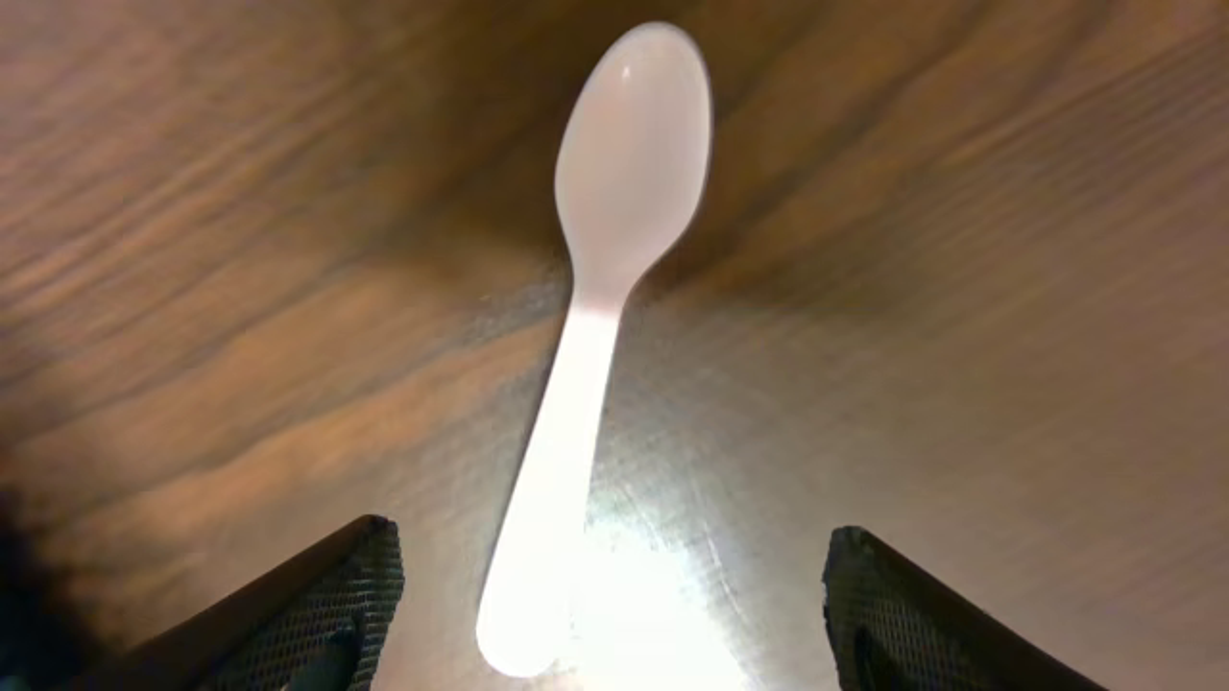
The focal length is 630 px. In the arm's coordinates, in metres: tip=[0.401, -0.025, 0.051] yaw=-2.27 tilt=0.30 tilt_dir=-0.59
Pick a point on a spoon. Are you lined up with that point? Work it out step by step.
Spoon: at (638, 137)
Where the gripper would land: (618, 447)
Gap right in the image ≈ 0.004 m
Gap up in the image ≈ 0.076 m
Image right, in the arm's axes = (cos(yaw), sin(yaw)) = (cos(-2.27), sin(-2.27)) = (-0.644, -0.765)
Image up, in the arm's axes = (-sin(yaw), cos(yaw)) = (0.765, -0.644)
Move = gap right × image right + gap up × image up = 0.004 × (-0.644, -0.765) + 0.076 × (0.765, -0.644) = (0.056, -0.052) m
Target = tip + move = (0.401, -0.025) + (0.056, -0.052) = (0.457, -0.077) m
Distance to move = √(0.056² + (-0.052)²) = 0.076 m
Lined up (within 0.02 m)? 0.076 ≥ 0.02, so no
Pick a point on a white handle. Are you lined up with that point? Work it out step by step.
White handle: at (523, 611)
Where the gripper would land: (618, 447)
Gap right in the image ≈ -0.025 m
Gap up in the image ≈ -0.046 m
Image right, in the arm's axes = (cos(yaw), sin(yaw)) = (cos(-2.27), sin(-2.27)) = (-0.644, -0.765)
Image up, in the arm's axes = (-sin(yaw), cos(yaw)) = (0.765, -0.644)
Move = gap right × image right + gap up × image up = -0.025 × (-0.644, -0.765) + (-0.046) × (0.765, -0.644) = (-0.019, 0.049) m
Target = tip + move = (0.401, -0.025) + (-0.019, 0.049) = (0.382, 0.024) m
Distance to move = √((-0.019)² + 0.049²) = 0.053 m
Lined up (within 0.02 m)? 0.053 ≥ 0.02, so no
